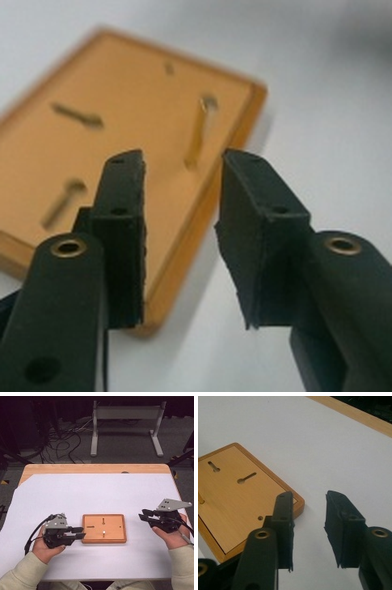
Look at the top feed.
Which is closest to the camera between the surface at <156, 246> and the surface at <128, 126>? surface at <156, 246>
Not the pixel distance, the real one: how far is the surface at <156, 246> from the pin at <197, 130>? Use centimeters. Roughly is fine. 8
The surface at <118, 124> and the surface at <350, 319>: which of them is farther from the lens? surface at <118, 124>
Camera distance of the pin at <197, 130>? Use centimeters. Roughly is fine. 23
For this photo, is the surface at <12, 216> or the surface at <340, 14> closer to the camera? surface at <12, 216>
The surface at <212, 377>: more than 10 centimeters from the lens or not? Yep
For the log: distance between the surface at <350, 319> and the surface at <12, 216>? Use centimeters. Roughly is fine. 16
